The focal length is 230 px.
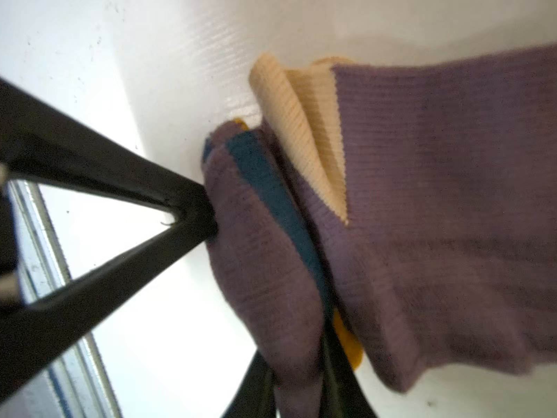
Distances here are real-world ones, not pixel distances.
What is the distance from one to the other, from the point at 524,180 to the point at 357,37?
0.064 metres

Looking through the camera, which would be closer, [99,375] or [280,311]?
[280,311]

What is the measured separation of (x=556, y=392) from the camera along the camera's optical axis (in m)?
0.074

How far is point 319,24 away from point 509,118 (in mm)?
65

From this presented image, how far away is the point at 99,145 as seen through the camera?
6.7 centimetres

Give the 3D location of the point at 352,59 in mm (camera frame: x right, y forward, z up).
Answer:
(26, 77, 48)

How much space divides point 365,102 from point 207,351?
14.7cm

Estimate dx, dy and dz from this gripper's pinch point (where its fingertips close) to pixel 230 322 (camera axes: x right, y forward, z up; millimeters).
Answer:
(-33, 35, -9)

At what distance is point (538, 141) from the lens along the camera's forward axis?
0.055 meters

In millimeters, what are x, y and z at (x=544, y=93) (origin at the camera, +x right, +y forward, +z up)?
(68, 53, 28)

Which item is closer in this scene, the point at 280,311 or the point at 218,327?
the point at 280,311

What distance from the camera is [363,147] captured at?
7.1 cm

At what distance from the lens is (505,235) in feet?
0.206

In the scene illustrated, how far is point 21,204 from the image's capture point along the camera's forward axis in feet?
0.606

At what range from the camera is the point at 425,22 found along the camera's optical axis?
0.067 m

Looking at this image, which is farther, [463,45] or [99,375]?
[99,375]

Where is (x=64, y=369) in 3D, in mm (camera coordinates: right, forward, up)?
(-173, 213, -122)

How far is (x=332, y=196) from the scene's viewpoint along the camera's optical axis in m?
0.078

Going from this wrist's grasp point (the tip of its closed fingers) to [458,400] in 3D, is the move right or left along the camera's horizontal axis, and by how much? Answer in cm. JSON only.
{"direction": "right", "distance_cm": 6.5}

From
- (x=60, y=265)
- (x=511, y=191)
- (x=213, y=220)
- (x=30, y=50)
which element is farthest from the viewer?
(x=60, y=265)

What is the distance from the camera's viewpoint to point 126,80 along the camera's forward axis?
0.122 meters

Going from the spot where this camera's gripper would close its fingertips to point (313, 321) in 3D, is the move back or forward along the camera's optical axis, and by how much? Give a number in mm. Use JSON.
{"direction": "back", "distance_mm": 20}

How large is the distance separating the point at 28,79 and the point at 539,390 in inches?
11.27

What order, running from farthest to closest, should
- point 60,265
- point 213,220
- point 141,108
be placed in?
1. point 60,265
2. point 141,108
3. point 213,220

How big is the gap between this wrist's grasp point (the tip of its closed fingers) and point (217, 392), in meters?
0.087

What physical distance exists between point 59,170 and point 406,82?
104mm

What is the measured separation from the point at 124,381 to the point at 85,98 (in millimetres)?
181
